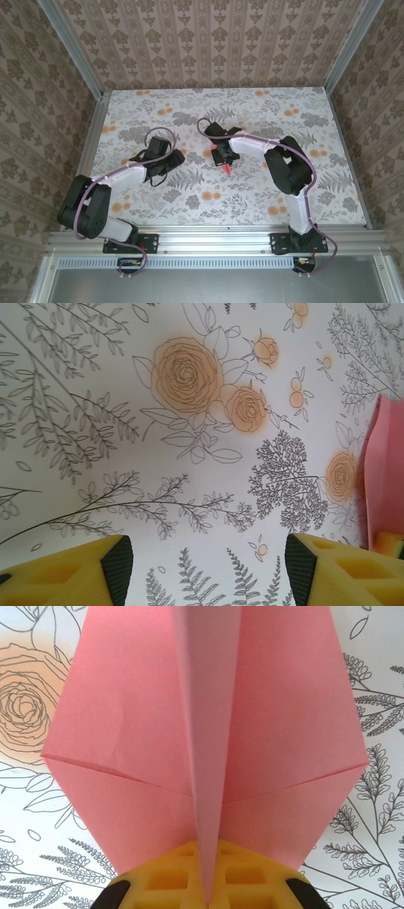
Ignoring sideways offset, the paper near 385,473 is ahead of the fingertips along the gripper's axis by 125 mm.
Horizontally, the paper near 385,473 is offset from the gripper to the right.
